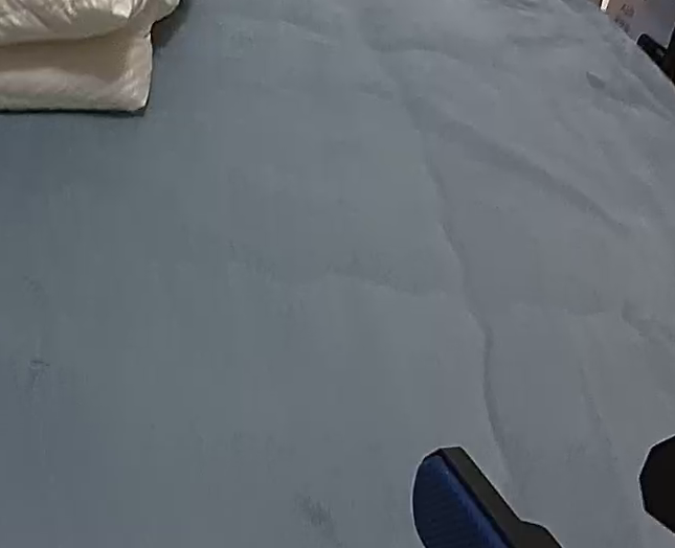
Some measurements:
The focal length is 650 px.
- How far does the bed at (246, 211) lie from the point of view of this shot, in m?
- 0.433 m
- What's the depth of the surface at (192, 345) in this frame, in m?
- 0.351 m
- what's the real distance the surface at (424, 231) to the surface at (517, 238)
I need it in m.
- 0.081 m
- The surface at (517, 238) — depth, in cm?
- 48.8 cm
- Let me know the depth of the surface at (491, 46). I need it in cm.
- 71.0 cm
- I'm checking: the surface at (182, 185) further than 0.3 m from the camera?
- Yes
